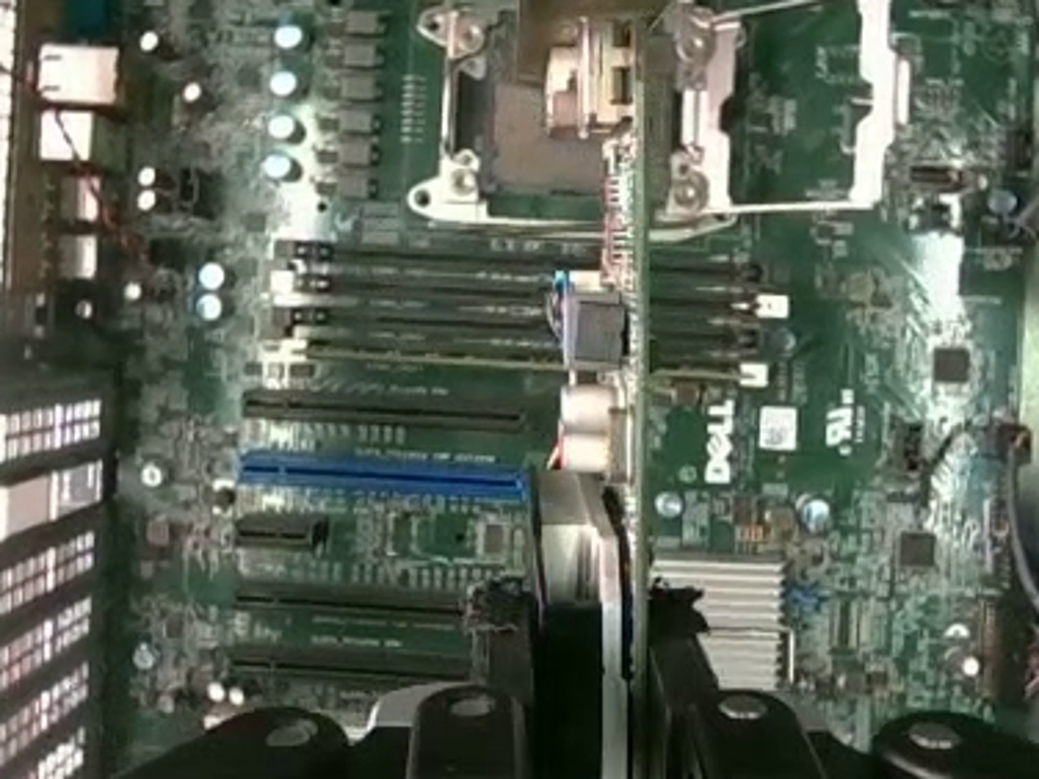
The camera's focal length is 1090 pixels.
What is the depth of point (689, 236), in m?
0.344
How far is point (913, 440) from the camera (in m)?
0.336
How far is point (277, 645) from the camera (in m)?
0.347
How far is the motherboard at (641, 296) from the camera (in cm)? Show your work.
Real size ≈ 29.5 cm
Edge pixels: (83, 293), (1020, 299)
Size in the image = √((1020 − 83)² + (299 − 293)²) = 937 px
Depth = focal length × real size ÷ size in the image = 1090 × 29.5 ÷ 937 = 34.3 cm
